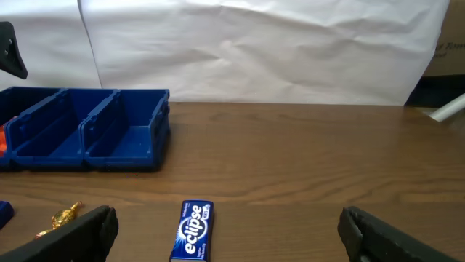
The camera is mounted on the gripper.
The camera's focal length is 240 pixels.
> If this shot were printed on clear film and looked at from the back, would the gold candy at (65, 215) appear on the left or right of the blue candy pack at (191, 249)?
Right
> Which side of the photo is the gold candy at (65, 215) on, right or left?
Left
